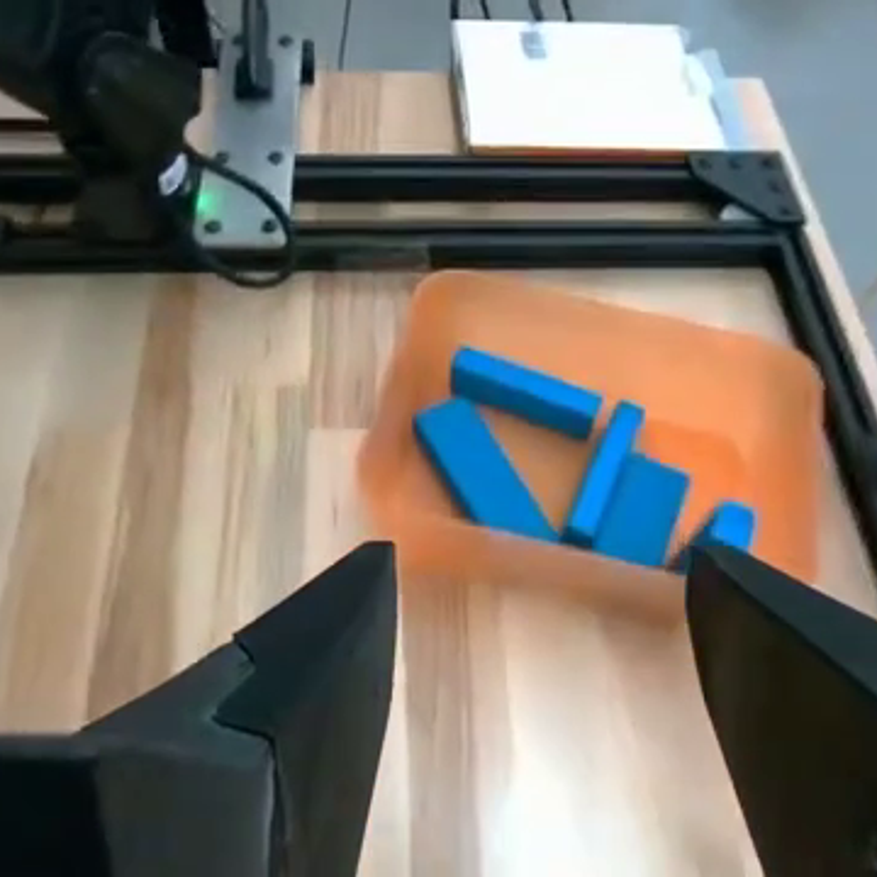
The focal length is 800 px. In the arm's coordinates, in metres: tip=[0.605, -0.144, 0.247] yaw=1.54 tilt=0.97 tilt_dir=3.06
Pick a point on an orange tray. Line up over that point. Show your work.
Orange tray: pixel (724, 420)
Spot straight below the gripper: (444, 844)
Offset right in the image ≈ 0.138 m
Offset up in the image ≈ 0.194 m
Image right, in the arm's axes = (cos(yaw), sin(yaw)) = (cos(1.54), sin(1.54)) = (0.031, 1.000)
Image up, in the arm's axes = (-sin(yaw), cos(yaw)) = (-1.000, 0.031)
Move = offset right × image right + offset up × image up = 0.138 × (0.031, 1.000) + 0.194 × (-1.000, 0.031) = (-0.190, 0.144) m
New position = tip + move = (0.605, -0.144) + (-0.190, 0.144) = (0.415, 0.000) m
Length of the move = √((-0.190)² + 0.144²) = 0.238 m
Already lined up (within 0.02 m)? 0.238 ≥ 0.02, so no
